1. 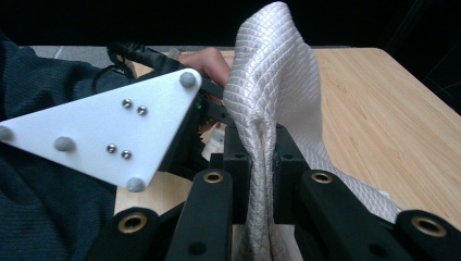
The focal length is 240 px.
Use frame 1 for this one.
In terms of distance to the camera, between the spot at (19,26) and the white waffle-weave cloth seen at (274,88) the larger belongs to the spot at (19,26).
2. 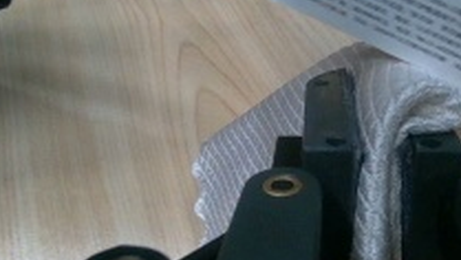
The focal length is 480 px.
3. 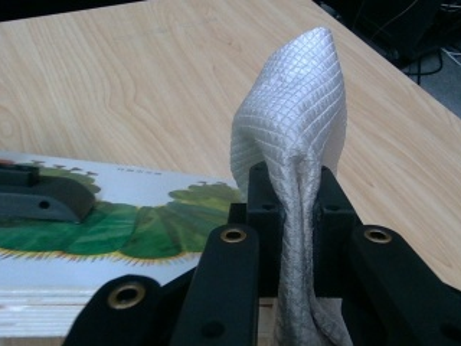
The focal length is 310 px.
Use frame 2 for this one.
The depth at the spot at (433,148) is 2.9 inches.
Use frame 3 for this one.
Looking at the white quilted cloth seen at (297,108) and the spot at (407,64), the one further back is the spot at (407,64).
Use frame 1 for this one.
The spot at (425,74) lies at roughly 49.8 inches from the camera.
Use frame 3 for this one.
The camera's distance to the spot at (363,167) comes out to 12.6 inches.
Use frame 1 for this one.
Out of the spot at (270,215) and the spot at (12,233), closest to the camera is the spot at (270,215).
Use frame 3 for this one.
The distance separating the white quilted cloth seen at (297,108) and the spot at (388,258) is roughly 1.9 inches.
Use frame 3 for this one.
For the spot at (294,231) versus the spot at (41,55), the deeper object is the spot at (41,55).
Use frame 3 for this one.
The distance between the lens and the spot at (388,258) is 2.4 inches.
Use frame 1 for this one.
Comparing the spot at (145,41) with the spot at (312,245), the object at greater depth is the spot at (145,41).
